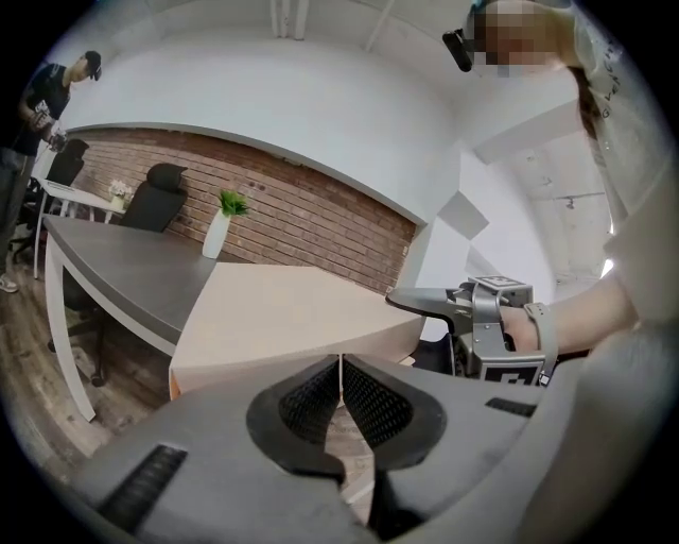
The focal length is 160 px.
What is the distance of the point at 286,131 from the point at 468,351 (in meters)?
1.205

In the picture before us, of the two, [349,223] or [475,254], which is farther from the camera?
[475,254]

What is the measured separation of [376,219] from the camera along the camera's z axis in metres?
1.078

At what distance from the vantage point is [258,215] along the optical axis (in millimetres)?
883

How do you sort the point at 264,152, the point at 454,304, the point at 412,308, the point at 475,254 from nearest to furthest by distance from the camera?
the point at 454,304, the point at 412,308, the point at 264,152, the point at 475,254

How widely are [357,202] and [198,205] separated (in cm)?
104.2

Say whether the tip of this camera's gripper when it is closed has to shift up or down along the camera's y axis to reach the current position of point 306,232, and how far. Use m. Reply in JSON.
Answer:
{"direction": "up", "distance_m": 0.302}

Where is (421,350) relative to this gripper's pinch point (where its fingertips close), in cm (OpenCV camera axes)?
(10.6, 5.7, 9.0)

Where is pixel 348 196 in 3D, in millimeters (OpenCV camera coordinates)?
(49, -512, 1015)

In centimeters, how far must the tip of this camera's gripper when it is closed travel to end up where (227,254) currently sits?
95.3

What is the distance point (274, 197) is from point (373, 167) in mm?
655

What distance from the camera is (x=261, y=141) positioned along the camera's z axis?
0.733 m

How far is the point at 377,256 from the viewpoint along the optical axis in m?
1.099

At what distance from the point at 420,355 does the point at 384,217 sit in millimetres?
1051

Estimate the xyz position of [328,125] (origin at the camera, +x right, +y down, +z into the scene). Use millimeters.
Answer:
(-81, -934, 812)

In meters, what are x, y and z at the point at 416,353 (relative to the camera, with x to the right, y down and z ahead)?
(0.105, 0.113, 0.199)

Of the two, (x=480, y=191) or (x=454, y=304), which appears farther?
(x=480, y=191)

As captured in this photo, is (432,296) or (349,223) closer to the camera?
(432,296)

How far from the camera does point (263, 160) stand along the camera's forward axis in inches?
33.72

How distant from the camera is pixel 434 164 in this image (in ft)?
3.412

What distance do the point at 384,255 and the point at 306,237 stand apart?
0.554 metres

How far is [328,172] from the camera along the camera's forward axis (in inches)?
35.10

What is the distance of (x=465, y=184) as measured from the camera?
0.831 m

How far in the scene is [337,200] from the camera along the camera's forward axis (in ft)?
3.283

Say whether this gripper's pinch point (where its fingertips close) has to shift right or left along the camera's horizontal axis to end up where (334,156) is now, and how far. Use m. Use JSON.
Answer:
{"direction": "left", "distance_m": 0.046}

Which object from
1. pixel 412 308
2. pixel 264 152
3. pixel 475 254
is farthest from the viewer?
pixel 475 254

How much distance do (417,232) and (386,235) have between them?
9.95 inches
